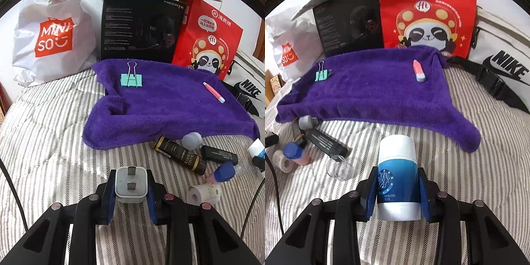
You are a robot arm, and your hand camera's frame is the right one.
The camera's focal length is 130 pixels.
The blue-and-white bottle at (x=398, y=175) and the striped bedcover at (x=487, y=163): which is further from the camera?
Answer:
The striped bedcover, I'd say.
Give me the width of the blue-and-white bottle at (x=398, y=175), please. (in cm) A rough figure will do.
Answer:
Just about 3 cm.
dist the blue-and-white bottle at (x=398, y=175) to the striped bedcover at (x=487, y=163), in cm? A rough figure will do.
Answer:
The distance is about 12 cm.
